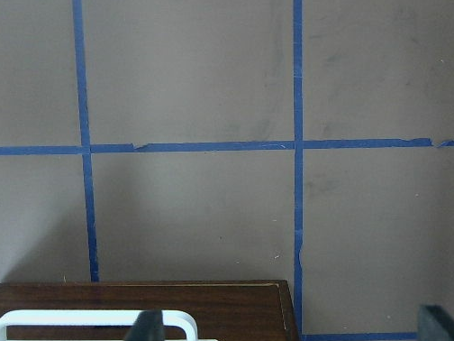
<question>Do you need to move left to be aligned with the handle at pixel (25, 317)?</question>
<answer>Yes.</answer>
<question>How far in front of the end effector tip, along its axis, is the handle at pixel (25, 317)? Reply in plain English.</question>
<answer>The approach-axis offset between the TCP and the handle at pixel (25, 317) is 17.8 cm.</answer>
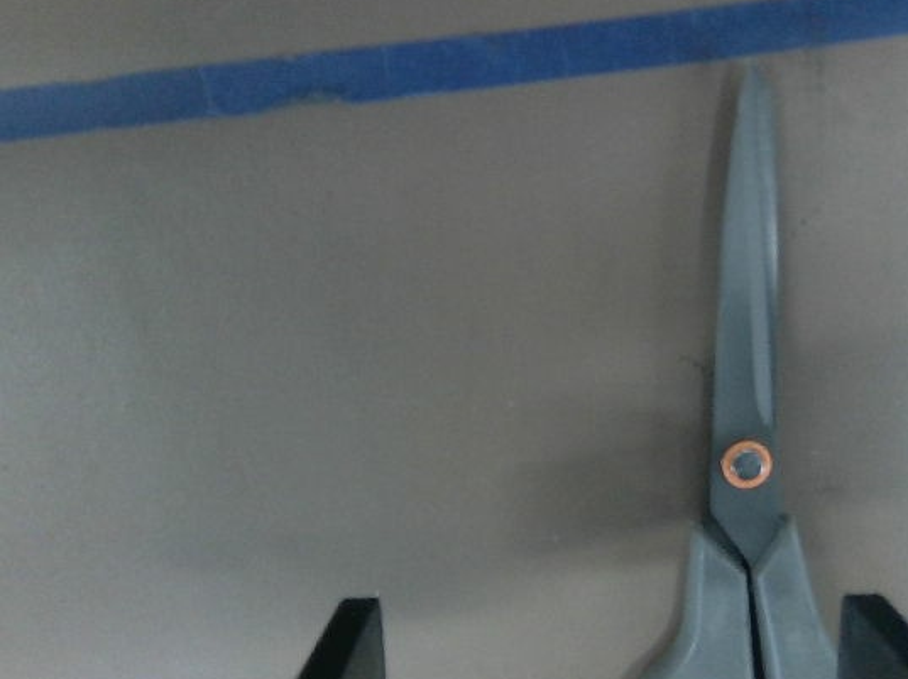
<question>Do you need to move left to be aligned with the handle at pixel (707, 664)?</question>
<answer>No.</answer>
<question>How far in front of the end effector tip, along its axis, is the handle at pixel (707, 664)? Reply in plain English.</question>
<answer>The approach-axis offset between the TCP and the handle at pixel (707, 664) is 1.5 cm.</answer>
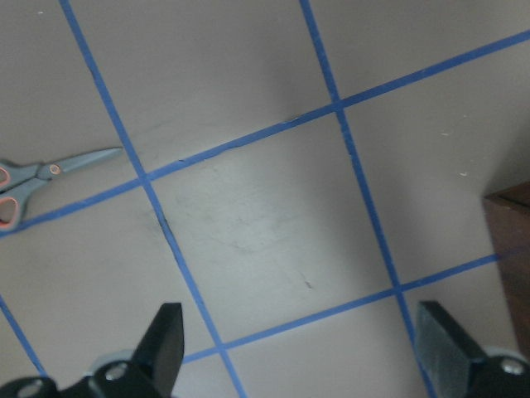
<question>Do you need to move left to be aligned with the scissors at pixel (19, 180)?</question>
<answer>Yes.</answer>
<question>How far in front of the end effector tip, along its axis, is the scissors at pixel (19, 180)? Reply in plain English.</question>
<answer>The approach-axis offset between the TCP and the scissors at pixel (19, 180) is 29.4 cm.</answer>
